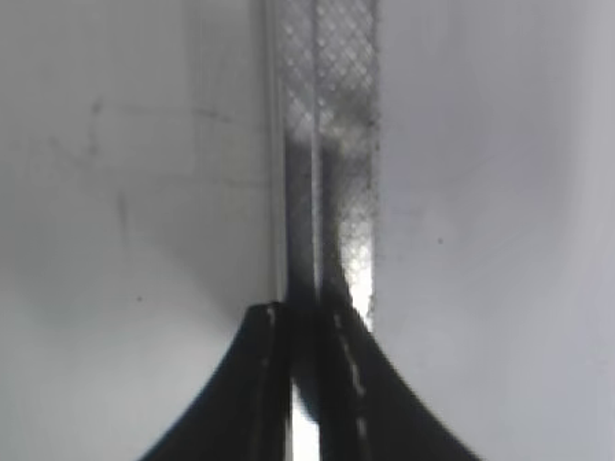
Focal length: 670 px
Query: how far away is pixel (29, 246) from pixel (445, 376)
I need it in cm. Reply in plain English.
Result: Straight-line distance, pixel (445, 376) to pixel (29, 246): 8.2 centimeters.
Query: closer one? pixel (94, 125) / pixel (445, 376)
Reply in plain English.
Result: Looking at pixel (94, 125) and pixel (445, 376), the camera sits closer to pixel (94, 125).
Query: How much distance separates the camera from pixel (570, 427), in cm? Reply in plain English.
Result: The camera sees pixel (570, 427) at a depth of 14.4 centimeters.
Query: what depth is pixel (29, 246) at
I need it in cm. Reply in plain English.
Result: Pixel (29, 246) is at a depth of 11.9 centimeters.
